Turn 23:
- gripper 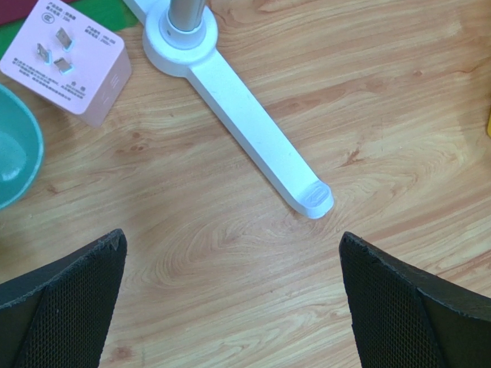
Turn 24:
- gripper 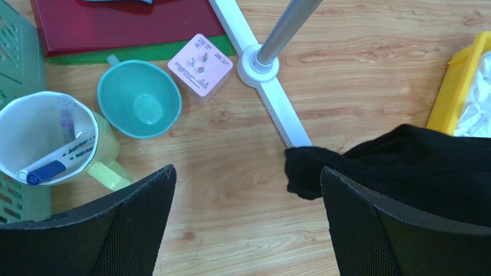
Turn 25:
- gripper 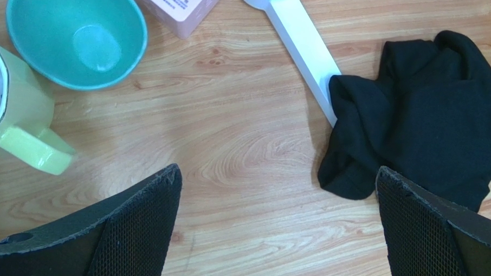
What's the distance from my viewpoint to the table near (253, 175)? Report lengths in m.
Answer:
Maybe 0.344 m.
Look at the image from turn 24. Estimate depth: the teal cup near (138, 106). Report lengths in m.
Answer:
0.337 m from the camera.
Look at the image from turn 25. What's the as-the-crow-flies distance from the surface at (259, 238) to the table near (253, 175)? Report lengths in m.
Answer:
0.060 m or so.
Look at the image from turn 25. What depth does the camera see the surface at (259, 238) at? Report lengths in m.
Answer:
Roughly 0.343 m.
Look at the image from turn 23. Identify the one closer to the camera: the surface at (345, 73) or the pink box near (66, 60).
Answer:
The pink box near (66, 60) is nearer the lens.
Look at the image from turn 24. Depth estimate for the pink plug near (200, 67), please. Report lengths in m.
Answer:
Around 0.294 m.
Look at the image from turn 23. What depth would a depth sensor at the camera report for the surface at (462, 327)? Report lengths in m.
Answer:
About 0.070 m from the camera.
